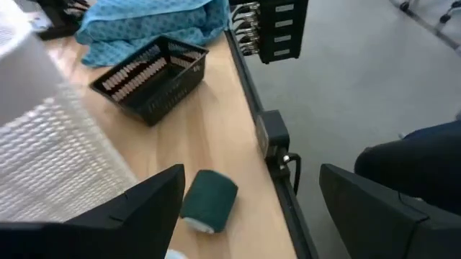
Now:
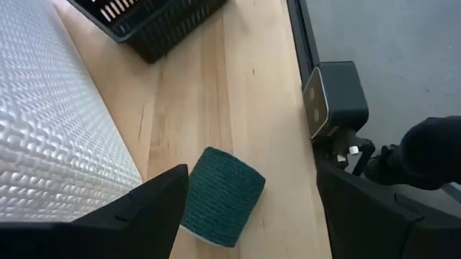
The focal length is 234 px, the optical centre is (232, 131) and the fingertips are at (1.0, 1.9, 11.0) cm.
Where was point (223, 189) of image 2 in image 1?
[212, 191]
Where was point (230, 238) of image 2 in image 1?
[220, 221]
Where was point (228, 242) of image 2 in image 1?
[219, 224]
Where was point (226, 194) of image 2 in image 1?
[214, 193]
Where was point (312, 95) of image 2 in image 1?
[259, 131]
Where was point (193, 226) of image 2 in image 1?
[194, 214]
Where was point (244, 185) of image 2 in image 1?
[225, 188]
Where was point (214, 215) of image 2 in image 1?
[207, 206]
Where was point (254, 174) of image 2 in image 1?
[231, 182]
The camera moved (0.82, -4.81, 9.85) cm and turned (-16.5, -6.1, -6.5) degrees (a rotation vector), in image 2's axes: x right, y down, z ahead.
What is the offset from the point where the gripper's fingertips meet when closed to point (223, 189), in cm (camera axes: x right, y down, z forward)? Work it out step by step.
Match in image 1: (212, 191)
Lens distortion: small
Without the rotation = (212, 191) rotated by (16.5, 6.1, 6.5) degrees = (235, 121)
Shift in y = 121 - 189 = -68 px
Pixels from centre = 121 - 131 = -10 px
Depth = (focal length * move down - pixels from centre * move ahead) / shift = (234 * (-4.81) - (-10) * 9.85) / (-68) = (-1125.54 - (-98.5)) / (-68) = -1027.04 / (-68) = 15.1 cm
Right of the camera = (x - centre x) * depth / focal length = (223 - 232) * 15.1 / 234 = -0.6 cm
Down from the camera = (y - centre y) * depth / focal length = (189 - 131) * 15.1 / 234 = 3.7 cm
Offset = (right, down, depth) - fingertips = (-0.6, 3.7, 15.1) - (1.0, 1.9, 11.0) = (-1.6, 1.8, 4.1) cm
Would closing now pinch that exact spot? no
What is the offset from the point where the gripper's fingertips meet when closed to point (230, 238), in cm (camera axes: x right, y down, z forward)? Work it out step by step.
Match in image 1: (220, 221)
Lens distortion: small
Without the rotation = (220, 221) rotated by (16.5, 6.1, 6.5) degrees = (239, 149)
Shift in y = 149 - 238 = -89 px
Pixels from centre = 149 - 131 = 18 px
Depth = (focal length * move down - pixels from centre * move ahead) / shift = (234 * (-4.81) - 18 * 9.85) / (-89) = (-1125.54 - 177.3) / (-89) = -1302.84 / (-89) = 14.6 cm
Right of the camera = (x - centre x) * depth / focal length = (230 - 232) * 14.6 / 234 = -0.1 cm
Down from the camera = (y - centre y) * depth / focal length = (238 - 131) * 14.6 / 234 = 6.7 cm
Offset = (right, down, depth) - fingertips = (-0.1, 6.7, 14.6) - (1.0, 1.9, 11.0) = (-1.1, 4.8, 3.6) cm
Would closing now pinch that exact spot? no
